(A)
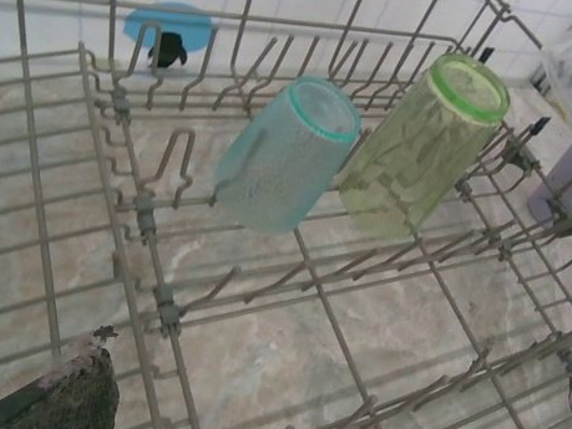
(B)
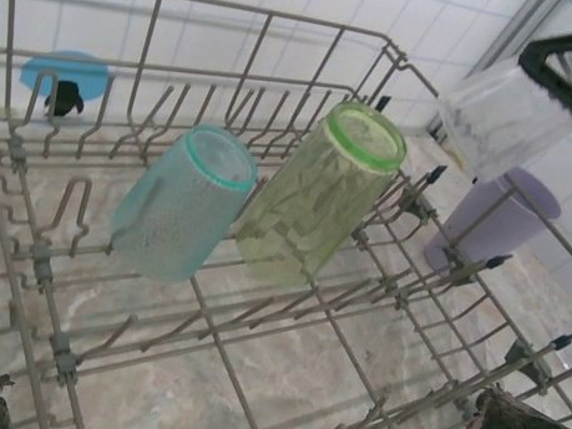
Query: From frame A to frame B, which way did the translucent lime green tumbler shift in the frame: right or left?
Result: left
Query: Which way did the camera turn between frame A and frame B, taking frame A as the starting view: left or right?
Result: right
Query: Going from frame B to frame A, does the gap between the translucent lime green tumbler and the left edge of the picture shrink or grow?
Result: grow
